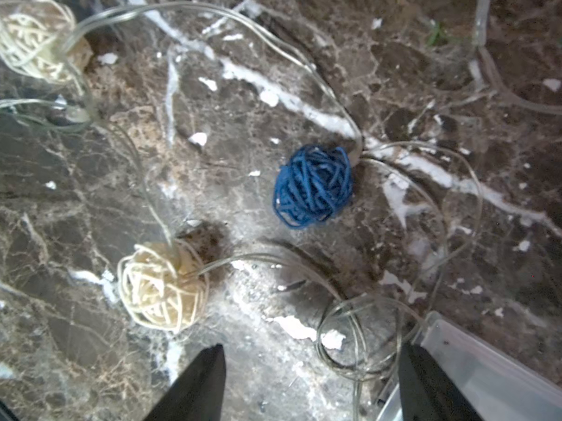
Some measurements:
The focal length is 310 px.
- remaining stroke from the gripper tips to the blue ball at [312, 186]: 36 millimetres
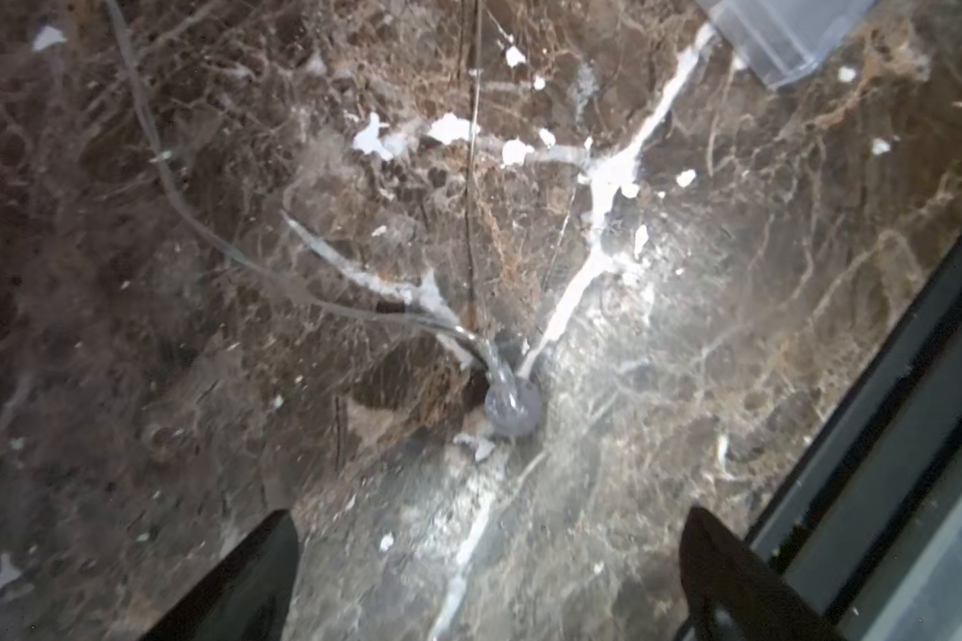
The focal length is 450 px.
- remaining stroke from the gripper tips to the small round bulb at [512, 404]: 50 millimetres
